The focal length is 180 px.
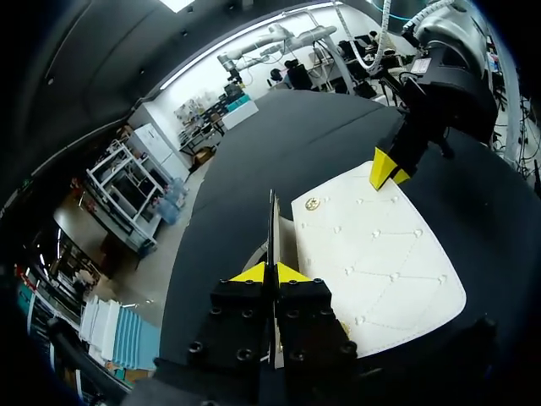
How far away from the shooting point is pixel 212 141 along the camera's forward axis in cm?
505.8

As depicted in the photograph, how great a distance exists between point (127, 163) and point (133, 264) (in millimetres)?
2170

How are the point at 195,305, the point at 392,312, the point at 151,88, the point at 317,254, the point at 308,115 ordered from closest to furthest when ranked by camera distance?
the point at 392,312 < the point at 317,254 < the point at 195,305 < the point at 308,115 < the point at 151,88

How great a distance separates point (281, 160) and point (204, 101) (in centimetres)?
561.5

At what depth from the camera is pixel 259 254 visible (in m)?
0.259

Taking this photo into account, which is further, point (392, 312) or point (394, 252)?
point (394, 252)

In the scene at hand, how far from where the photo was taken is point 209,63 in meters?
4.062

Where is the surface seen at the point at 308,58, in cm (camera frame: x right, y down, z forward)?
(111.5, -410.8, 386.4)

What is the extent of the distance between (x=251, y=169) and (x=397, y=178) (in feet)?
1.362

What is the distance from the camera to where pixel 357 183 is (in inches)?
7.32

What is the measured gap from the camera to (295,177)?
0.367 meters

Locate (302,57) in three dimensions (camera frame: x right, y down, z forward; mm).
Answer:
(913, -4100, 3849)

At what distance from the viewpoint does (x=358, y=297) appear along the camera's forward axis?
0.351ft

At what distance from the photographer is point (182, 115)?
4798mm

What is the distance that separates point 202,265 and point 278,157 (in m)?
0.329

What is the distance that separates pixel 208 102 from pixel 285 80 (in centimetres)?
250.0

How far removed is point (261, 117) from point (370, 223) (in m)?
1.054

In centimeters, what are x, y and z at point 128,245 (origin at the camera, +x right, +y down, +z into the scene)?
(-258.5, 81.1, 244.6)

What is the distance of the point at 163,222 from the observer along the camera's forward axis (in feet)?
10.803

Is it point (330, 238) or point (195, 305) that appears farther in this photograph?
point (195, 305)

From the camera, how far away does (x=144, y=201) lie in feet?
9.851

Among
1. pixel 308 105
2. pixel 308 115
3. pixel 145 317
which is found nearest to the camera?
pixel 308 115

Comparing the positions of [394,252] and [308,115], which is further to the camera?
[308,115]
